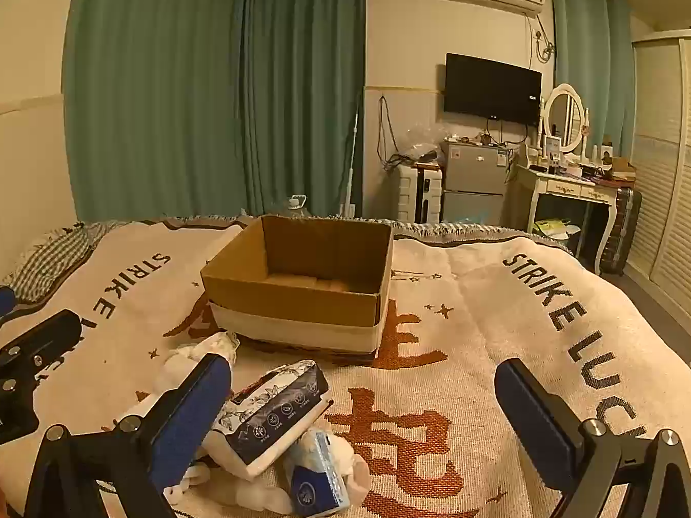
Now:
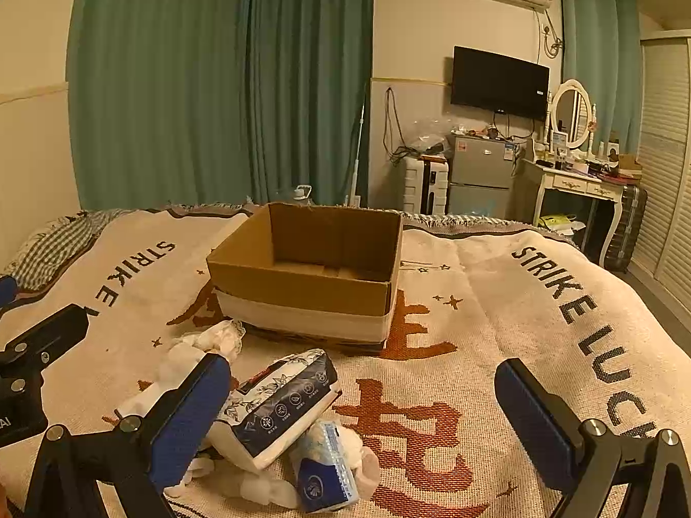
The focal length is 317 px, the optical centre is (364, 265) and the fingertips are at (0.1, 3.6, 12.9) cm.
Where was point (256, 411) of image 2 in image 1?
[249, 421]
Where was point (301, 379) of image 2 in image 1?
[292, 390]
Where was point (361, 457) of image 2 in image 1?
[352, 465]
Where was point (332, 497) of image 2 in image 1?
[324, 503]
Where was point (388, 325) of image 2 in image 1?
[379, 335]
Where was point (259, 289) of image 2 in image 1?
[253, 301]
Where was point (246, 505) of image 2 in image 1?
[242, 512]
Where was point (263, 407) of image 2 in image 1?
[256, 416]
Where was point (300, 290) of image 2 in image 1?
[292, 303]
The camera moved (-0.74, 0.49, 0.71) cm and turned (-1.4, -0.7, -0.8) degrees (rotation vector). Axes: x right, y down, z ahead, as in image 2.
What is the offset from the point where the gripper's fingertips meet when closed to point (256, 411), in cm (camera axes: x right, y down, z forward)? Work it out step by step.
Match in image 1: (249, 421)
Lens distortion: too large to triangulate
Depth ≈ 19.9 cm
Right of the camera ≈ -7.7 cm
Down from the camera ≈ 10.4 cm
Offset = (right, down, depth) − fingertips = (-7.7, 10.4, 19.9) − (0.1, 3.6, 12.9) = (-7.8, 6.8, 7.0) cm
Between the fingers? no
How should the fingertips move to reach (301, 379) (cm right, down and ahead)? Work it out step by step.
Match in image 1: (292, 390)
Lens distortion: small
Without the rotation = (292, 390) rotated by (1.4, 0.7, 0.8) degrees = (295, 380)
Shift in x = 295 − 301 = -6 px, too small to triangulate
Depth ≈ 23.4 cm
Right of the camera ≈ -4.9 cm
Down from the camera ≈ 9.0 cm
Offset = (right, down, depth) − fingertips = (-4.9, 9.0, 23.4) − (0.1, 3.6, 12.9) = (-5.0, 5.4, 10.5) cm
Between the fingers? no
